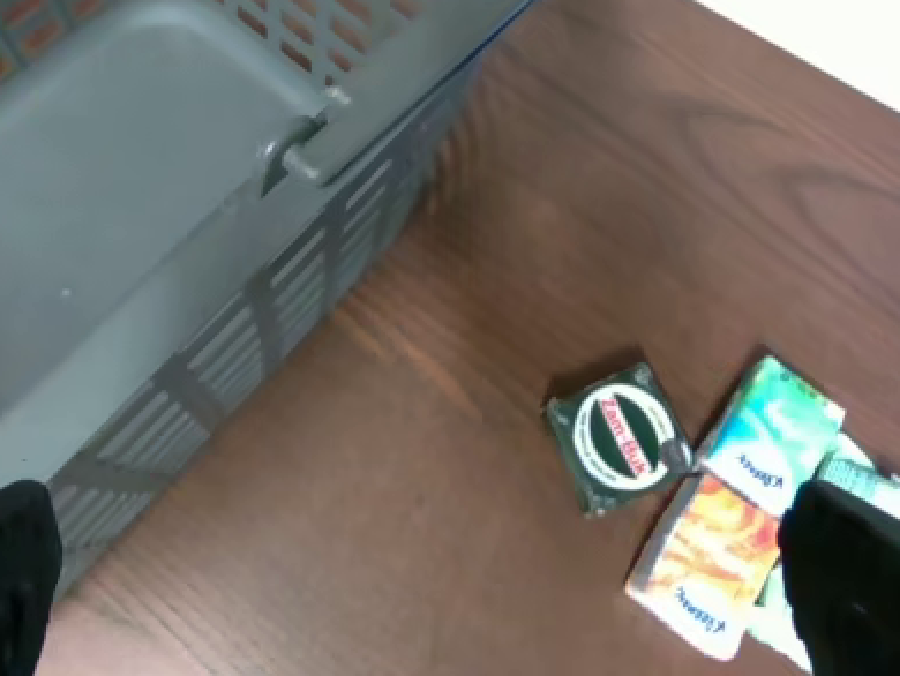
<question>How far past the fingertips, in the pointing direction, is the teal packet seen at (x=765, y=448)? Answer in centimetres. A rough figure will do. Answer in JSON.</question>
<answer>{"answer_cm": 24}</answer>
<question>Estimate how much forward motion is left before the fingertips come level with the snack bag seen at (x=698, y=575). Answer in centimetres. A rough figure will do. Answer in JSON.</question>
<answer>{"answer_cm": 20}</answer>
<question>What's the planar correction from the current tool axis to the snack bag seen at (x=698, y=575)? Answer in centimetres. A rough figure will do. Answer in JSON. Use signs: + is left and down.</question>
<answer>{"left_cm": -14, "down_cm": 23}</answer>
